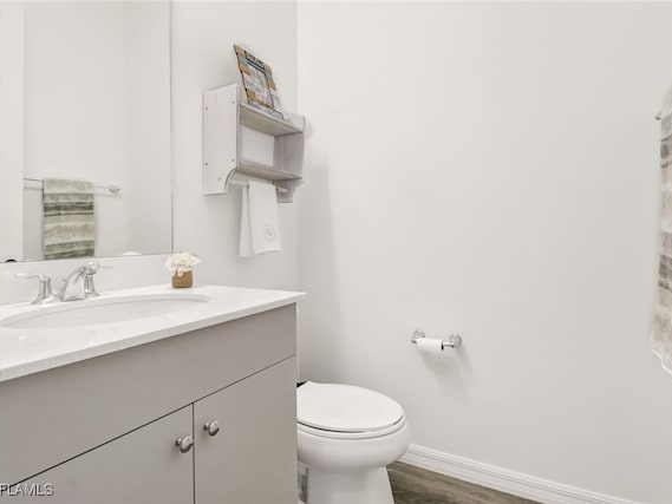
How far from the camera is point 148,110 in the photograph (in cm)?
130

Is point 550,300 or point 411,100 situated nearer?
point 550,300

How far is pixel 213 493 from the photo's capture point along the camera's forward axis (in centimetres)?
82

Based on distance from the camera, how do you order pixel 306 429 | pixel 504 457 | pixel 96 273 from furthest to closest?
pixel 504 457, pixel 306 429, pixel 96 273

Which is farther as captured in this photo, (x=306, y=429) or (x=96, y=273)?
(x=306, y=429)

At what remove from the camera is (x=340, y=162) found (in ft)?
6.27

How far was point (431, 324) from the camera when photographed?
167 centimetres

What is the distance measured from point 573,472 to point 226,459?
4.43 ft

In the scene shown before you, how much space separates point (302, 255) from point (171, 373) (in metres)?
1.34

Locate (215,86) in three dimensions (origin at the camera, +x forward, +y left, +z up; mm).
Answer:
(1525, 484, 668)

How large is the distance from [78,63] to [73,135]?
0.21 metres

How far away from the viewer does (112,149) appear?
3.95 feet

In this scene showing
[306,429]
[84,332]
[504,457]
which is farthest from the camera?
[504,457]

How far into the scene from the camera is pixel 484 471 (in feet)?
5.13

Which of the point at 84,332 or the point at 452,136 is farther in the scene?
the point at 452,136

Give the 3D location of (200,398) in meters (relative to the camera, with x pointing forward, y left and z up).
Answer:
(0.79, 0.28, -0.30)

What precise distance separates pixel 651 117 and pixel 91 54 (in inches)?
72.8

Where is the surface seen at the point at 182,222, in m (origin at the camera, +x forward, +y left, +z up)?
(1.40, 0.56, 0.11)

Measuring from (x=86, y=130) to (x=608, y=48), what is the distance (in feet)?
5.88

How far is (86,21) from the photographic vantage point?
3.75 feet

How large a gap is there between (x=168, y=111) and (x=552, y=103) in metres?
1.45

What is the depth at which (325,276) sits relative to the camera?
1.97m

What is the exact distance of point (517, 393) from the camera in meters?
1.50
